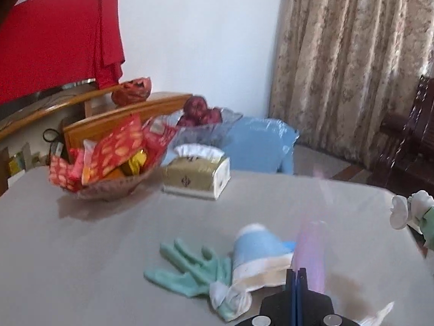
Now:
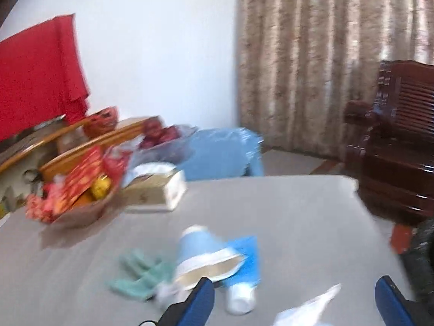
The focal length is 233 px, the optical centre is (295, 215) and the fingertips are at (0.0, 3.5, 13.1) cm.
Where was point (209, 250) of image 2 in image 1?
[274, 254]
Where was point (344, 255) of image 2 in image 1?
[392, 272]
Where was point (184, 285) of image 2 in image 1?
[245, 288]
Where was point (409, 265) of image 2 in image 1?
out of view
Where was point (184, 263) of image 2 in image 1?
[248, 264]
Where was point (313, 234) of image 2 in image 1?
[365, 247]
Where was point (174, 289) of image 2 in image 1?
[233, 291]
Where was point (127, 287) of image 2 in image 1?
[171, 281]
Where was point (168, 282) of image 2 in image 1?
[226, 282]
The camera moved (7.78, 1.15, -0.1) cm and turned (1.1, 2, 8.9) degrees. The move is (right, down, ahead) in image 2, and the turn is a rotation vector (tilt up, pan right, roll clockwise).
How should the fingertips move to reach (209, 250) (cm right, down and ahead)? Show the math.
Same point in image 1: (274, 254)
Lens distortion: too large to triangulate
Depth ≈ 26.5 cm
Right of the camera ≈ -10.3 cm
Down from the camera ≈ 4.3 cm
From the fingertips = (right, down, depth) - fingertips = (-10.3, 4.3, 26.5) - (0.0, 3.5, 13.1) = (-10.3, 0.8, 13.4) cm
Between the fingers? no
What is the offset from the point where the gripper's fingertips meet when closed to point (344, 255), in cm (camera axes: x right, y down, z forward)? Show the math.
Same point in image 1: (392, 272)
Lens distortion: too large to triangulate
Depth ≈ 32.7 cm
Right of the camera ≈ 7.1 cm
Down from the camera ≈ 5.8 cm
From the fingertips = (right, down, depth) - fingertips = (7.1, 5.8, 32.7) - (0.0, 3.5, 13.1) = (7.1, 2.3, 19.6) cm
Between the fingers? no
